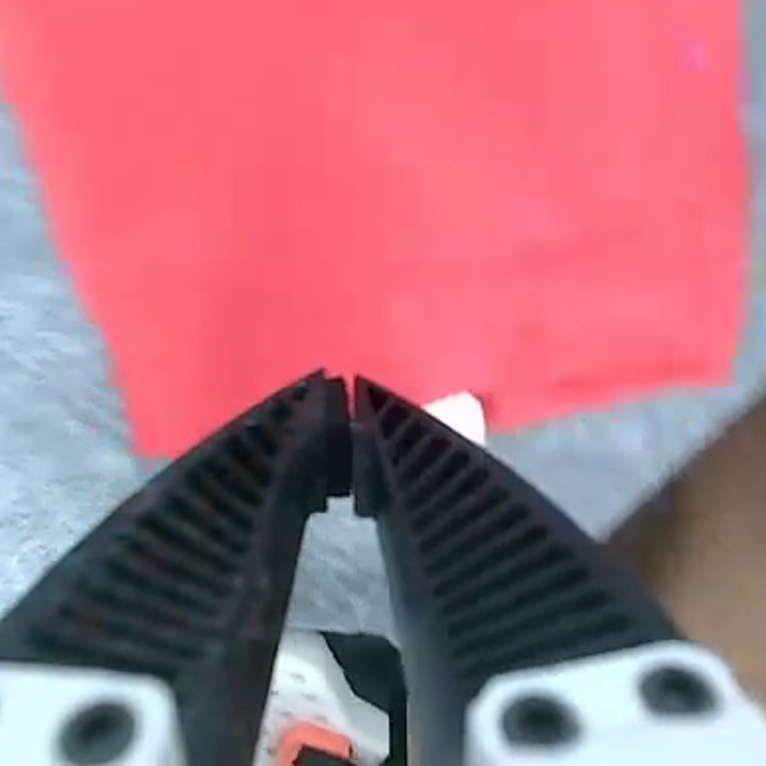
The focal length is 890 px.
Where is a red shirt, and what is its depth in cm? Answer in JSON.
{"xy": [383, 113], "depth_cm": 22.6}
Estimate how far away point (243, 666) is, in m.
0.091
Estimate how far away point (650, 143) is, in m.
0.231
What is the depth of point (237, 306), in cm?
24.2
